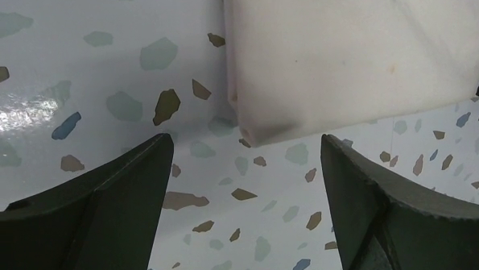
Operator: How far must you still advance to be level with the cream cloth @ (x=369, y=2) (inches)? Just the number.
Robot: 2.9
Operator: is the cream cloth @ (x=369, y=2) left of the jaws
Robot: no
